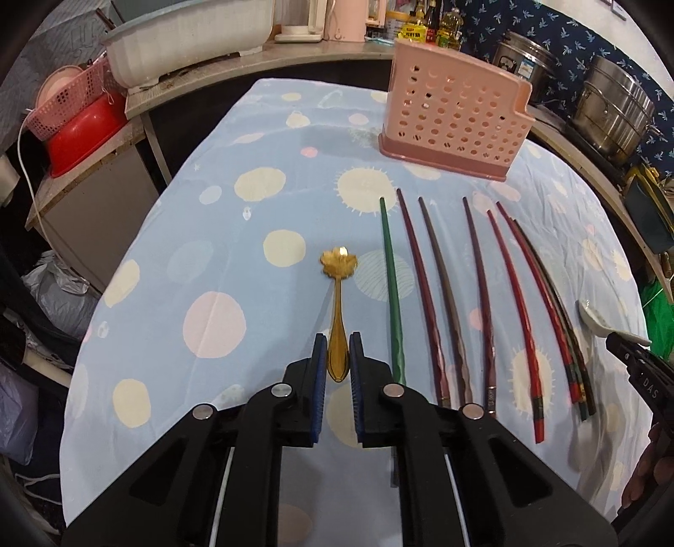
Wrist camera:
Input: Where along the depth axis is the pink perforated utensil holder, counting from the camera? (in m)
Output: 0.243
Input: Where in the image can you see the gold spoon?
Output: <338, 295>
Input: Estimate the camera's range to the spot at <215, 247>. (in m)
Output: 0.197
